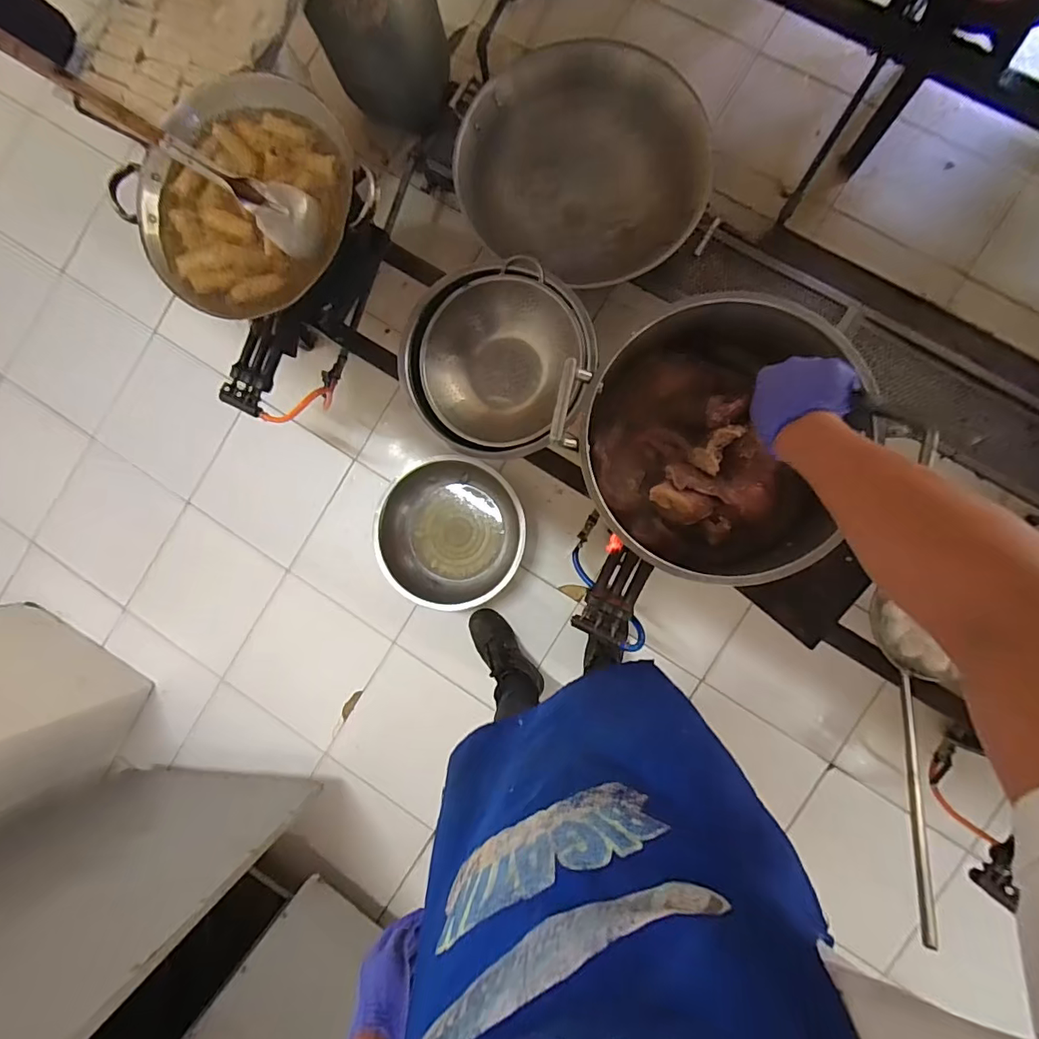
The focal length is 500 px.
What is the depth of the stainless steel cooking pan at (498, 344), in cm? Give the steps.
Edges: (519, 257), (520, 456)
Physical span ≈ 43.4 cm
Span in the image = √((520 − 519)² + (456 − 257)²) = 199 px
Depth = focal length × physical span ÷ span in the image = 500 × 43.4 ÷ 199 = 109.0 cm
